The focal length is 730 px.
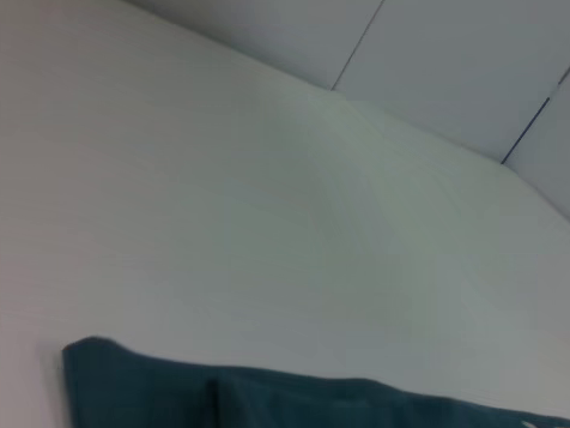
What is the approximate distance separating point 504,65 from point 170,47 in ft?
1.889

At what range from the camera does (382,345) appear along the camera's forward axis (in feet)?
1.582

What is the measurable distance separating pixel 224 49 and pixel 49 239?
60.5 cm

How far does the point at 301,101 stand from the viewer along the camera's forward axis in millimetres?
930

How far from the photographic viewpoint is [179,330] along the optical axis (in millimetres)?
382

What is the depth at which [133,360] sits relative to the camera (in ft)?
1.076

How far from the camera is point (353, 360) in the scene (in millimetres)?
446

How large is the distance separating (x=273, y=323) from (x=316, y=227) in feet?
0.580

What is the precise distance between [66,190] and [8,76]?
0.493 feet

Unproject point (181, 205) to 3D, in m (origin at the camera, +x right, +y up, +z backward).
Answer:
(-0.072, 0.006, -0.508)

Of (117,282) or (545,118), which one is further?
(545,118)

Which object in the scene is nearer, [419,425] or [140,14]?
[419,425]

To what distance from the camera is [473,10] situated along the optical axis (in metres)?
1.083

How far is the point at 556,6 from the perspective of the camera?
1.129 metres

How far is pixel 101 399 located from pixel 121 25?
0.586 meters

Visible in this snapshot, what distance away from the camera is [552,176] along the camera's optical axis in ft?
3.893

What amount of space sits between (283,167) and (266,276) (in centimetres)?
21.9

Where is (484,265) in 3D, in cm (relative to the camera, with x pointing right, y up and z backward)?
(20.3, -5.3, -74.0)

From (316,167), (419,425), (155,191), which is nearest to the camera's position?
(419,425)

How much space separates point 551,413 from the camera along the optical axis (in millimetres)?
525

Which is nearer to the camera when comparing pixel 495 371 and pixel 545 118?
pixel 495 371

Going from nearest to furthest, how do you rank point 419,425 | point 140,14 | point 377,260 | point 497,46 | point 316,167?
point 419,425 < point 377,260 < point 316,167 < point 140,14 < point 497,46

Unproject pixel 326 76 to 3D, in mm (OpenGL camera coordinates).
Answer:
(59, 198, -1055)
